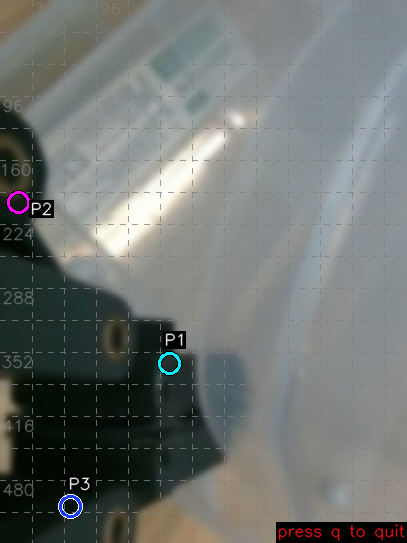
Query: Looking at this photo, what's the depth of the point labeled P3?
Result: Approx. 64 mm.
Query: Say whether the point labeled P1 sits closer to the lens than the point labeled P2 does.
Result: No.
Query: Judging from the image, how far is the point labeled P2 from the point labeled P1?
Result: Approx. 35 mm.
